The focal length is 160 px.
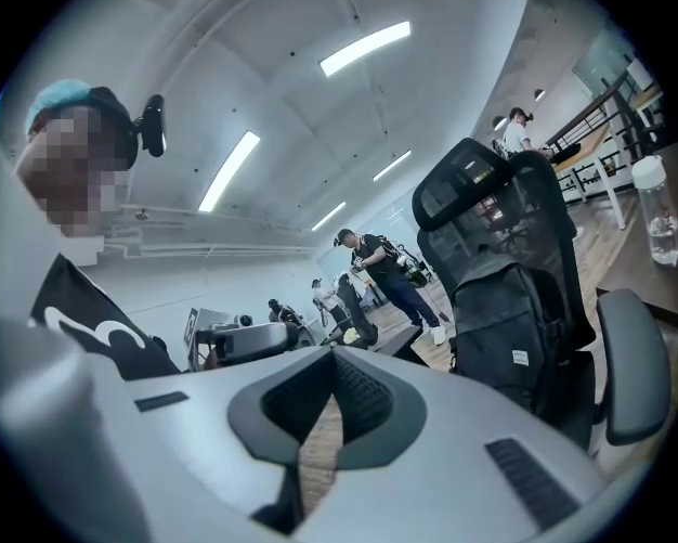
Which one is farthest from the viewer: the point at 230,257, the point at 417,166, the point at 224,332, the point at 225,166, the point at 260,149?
the point at 417,166

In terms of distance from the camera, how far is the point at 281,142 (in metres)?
2.463

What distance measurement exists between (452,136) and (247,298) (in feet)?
20.075

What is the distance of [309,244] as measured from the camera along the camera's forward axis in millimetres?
5744

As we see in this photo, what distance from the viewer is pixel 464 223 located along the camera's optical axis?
46.0cm

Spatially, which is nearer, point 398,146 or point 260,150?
point 260,150

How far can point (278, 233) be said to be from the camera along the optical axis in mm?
4690

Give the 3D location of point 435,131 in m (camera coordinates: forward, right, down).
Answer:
(3.139, 2.561, -3.671)

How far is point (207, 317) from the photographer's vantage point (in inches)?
7.45

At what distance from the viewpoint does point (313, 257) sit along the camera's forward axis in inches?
236.56

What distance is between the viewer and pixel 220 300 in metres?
2.649

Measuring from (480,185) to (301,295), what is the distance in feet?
14.989

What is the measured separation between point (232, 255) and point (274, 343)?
11.857 ft

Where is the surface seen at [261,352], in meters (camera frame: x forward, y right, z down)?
(0.151, -0.080, 0.085)

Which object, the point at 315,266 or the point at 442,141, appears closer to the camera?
the point at 442,141

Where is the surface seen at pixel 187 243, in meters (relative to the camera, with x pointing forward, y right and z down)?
(2.087, -2.464, -0.453)

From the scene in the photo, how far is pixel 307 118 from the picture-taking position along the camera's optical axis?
2.251m

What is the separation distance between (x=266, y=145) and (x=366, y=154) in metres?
2.899

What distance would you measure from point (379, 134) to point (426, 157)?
70.63 inches

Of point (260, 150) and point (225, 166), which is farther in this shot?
point (260, 150)

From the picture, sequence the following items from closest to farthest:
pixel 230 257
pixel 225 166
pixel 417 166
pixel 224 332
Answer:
pixel 224 332, pixel 225 166, pixel 230 257, pixel 417 166

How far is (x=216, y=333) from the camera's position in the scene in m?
0.170

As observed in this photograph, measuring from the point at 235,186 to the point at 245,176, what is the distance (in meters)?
0.306
